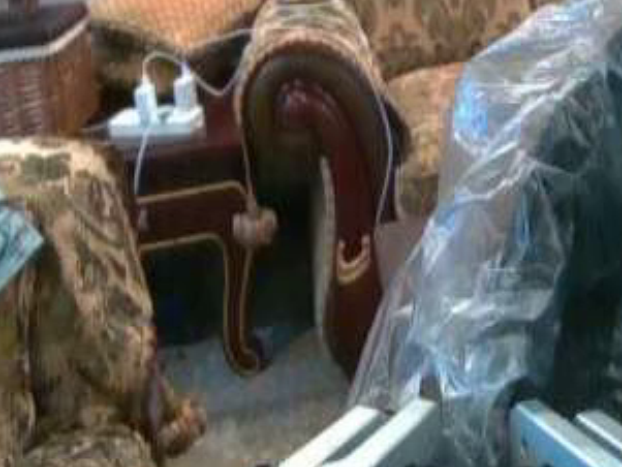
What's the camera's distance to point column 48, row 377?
About 97.9 cm.
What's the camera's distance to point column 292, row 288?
About 180.5 cm.
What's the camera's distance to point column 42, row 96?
About 160.1 cm.
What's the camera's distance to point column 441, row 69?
About 197.3 cm.
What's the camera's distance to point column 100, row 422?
About 97.5 cm.
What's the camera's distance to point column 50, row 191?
About 101.2 cm.
